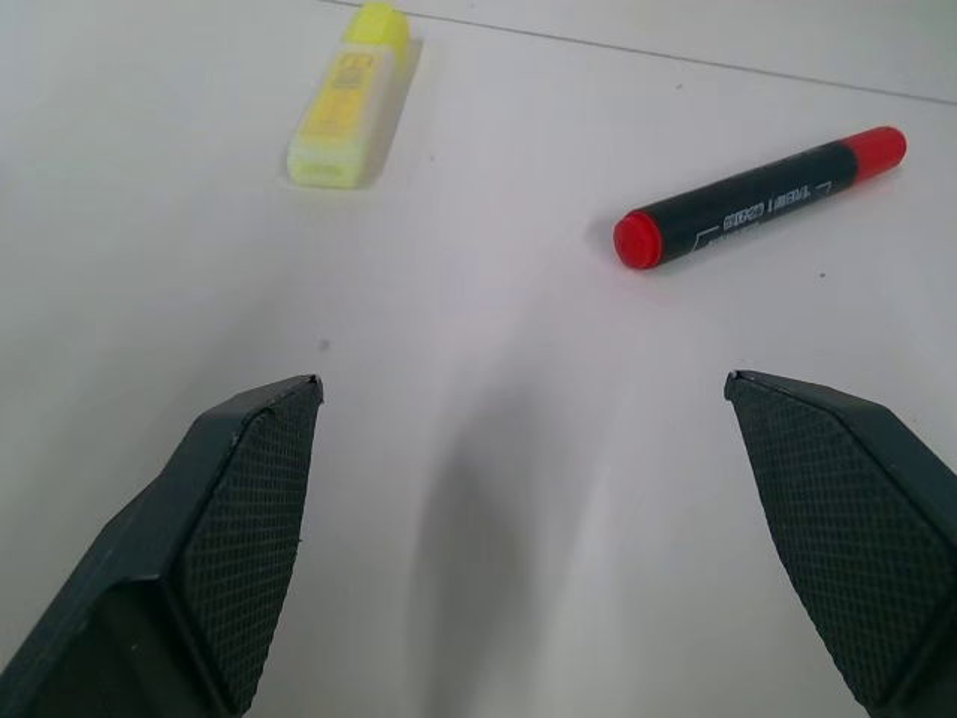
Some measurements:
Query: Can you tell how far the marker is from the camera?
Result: around 7.5 inches
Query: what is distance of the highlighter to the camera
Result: around 8.5 inches
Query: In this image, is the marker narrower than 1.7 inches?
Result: yes
